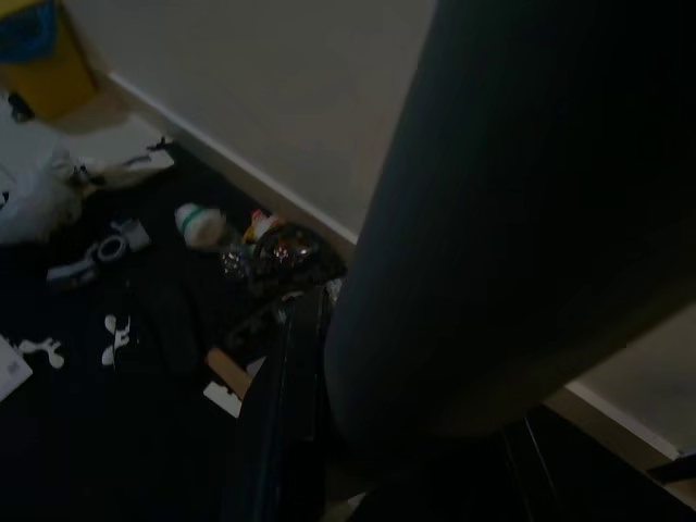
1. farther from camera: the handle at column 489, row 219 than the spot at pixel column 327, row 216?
no
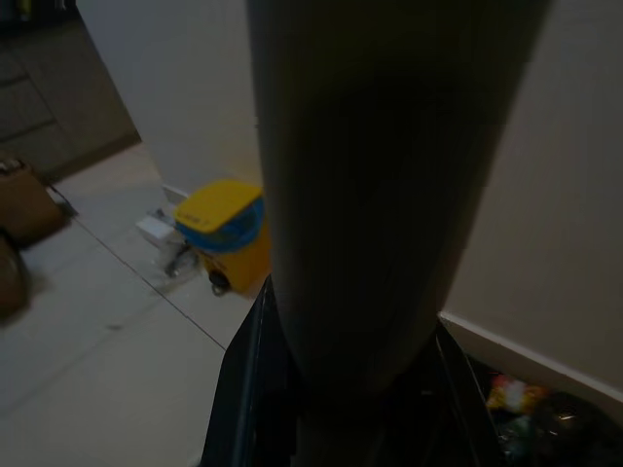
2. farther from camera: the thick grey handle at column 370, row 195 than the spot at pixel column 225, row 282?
no
